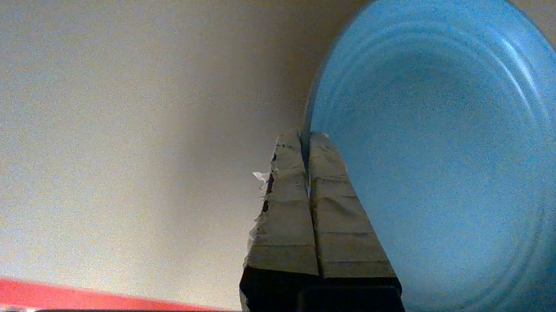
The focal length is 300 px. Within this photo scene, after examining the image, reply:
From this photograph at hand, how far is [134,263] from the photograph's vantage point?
4.71 inches

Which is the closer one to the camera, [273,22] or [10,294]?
[10,294]

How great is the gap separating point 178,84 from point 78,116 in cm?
4.3

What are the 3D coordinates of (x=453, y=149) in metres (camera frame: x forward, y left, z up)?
(0.180, -0.108, 0.004)

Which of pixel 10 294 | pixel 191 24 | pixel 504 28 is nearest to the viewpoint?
pixel 10 294

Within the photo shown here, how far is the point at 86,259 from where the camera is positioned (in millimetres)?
114

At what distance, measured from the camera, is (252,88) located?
0.481 ft

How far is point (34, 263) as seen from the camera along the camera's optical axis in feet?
0.357

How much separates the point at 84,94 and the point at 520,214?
0.811ft

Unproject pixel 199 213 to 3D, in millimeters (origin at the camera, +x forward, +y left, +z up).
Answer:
(131, 35, -26)

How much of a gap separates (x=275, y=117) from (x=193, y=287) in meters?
0.088

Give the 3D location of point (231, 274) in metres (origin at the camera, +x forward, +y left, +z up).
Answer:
(0.133, 0.021, -0.054)

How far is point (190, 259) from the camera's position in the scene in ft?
0.418

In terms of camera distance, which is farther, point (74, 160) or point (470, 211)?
point (470, 211)

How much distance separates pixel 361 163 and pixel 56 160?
142mm

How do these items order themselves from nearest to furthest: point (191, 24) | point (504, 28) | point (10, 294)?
1. point (10, 294)
2. point (191, 24)
3. point (504, 28)

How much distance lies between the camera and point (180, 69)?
136mm

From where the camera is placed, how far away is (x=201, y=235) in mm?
130

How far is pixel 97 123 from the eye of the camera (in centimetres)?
12.1

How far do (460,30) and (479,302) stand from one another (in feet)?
0.521

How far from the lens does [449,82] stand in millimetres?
178

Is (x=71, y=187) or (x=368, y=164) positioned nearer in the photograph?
(x=71, y=187)

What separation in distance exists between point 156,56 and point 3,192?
7.9 centimetres
